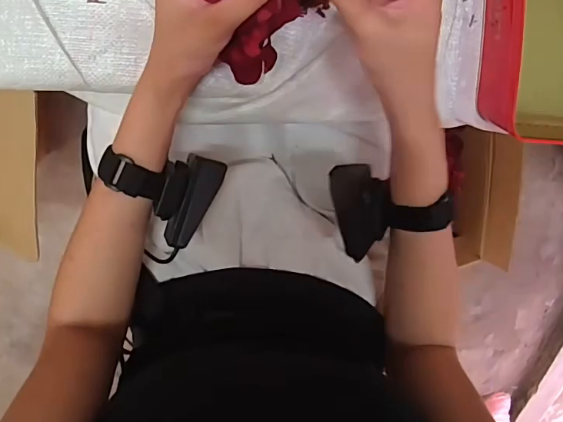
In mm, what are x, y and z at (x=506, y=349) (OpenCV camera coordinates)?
(827, 489, 1526)

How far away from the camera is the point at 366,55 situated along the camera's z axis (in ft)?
0.917

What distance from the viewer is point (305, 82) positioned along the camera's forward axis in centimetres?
36.0

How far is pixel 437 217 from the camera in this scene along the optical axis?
0.335 m

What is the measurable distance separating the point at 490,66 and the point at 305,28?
0.169 meters

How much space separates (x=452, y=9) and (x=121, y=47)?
0.278 metres

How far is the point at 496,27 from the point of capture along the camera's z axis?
0.363 m

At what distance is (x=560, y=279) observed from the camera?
4.517 ft

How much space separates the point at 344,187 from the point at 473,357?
4.681ft

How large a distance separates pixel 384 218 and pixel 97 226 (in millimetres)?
210

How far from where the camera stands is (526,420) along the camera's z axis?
67.30 inches

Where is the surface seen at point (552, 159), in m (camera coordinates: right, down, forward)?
(0.761, -0.138, 1.159)

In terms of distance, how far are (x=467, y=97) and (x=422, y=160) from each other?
0.438 feet

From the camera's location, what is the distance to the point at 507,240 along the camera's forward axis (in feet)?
2.656

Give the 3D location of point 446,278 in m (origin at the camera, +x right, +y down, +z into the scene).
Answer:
(0.136, 0.054, 0.367)

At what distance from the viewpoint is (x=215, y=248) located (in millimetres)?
402

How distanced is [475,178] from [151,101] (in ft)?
2.287

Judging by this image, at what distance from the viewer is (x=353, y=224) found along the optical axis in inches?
14.14
